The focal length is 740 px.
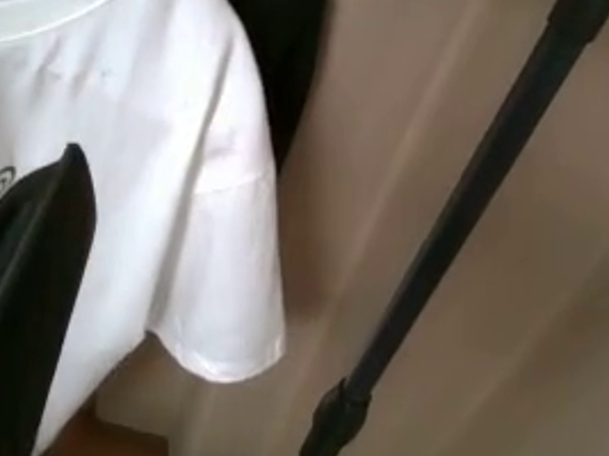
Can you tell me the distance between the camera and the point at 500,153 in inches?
13.66

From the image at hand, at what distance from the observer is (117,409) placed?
51.09 inches

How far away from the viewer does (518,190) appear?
2.156 ft

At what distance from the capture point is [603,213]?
2.014ft

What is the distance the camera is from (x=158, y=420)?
1309mm

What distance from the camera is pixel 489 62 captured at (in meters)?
0.625

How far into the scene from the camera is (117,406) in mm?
1293
